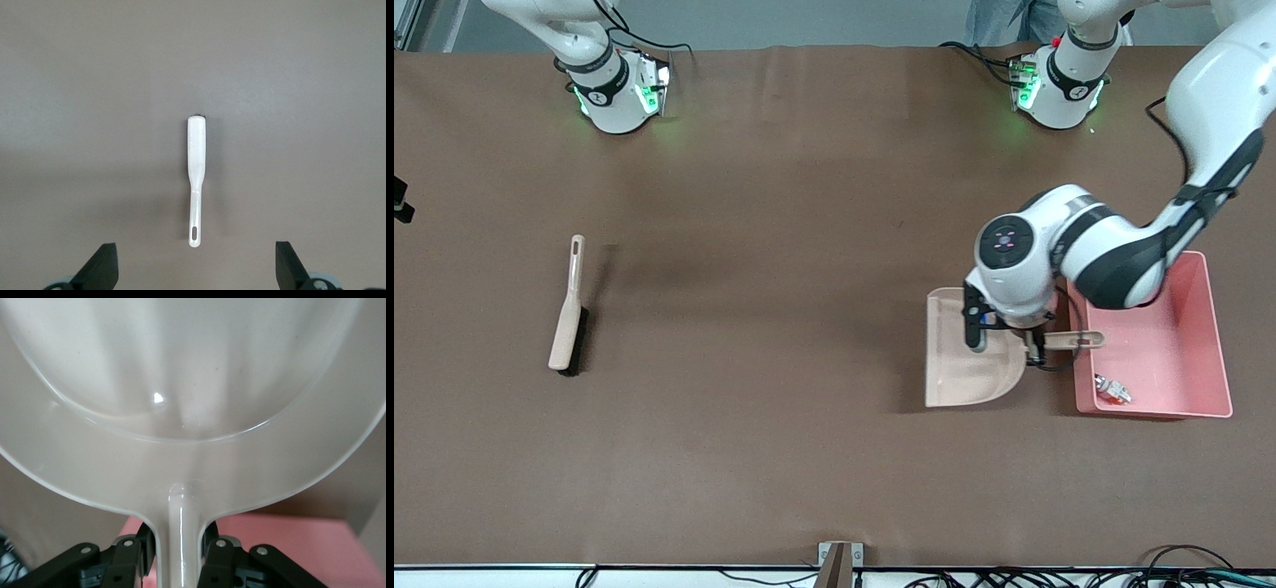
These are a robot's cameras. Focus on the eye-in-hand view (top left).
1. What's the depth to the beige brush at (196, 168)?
The beige brush at (196, 168) sits about 58.7 centimeters away.
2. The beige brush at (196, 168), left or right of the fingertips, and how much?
About 2.5 centimeters to the left.
